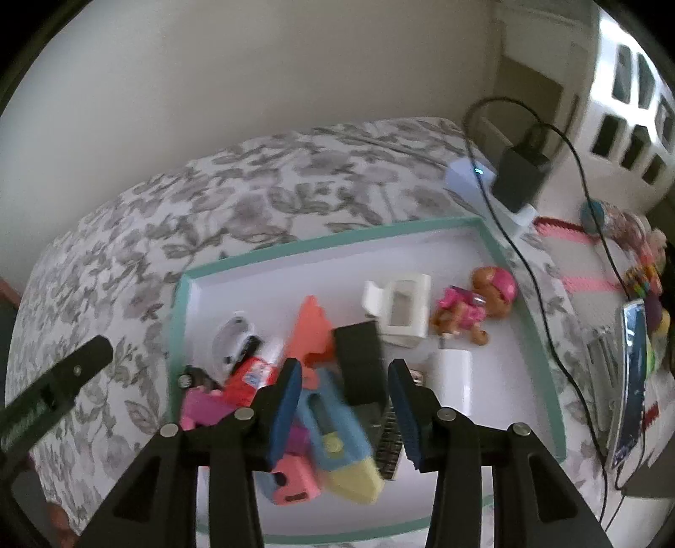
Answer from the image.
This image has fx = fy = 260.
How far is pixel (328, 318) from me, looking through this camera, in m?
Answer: 0.212 m
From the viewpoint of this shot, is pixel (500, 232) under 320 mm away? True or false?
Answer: True
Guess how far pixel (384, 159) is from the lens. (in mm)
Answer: 311 mm
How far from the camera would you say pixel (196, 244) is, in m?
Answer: 0.270 m
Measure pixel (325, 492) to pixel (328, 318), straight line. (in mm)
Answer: 139 mm
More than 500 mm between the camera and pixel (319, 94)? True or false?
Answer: False
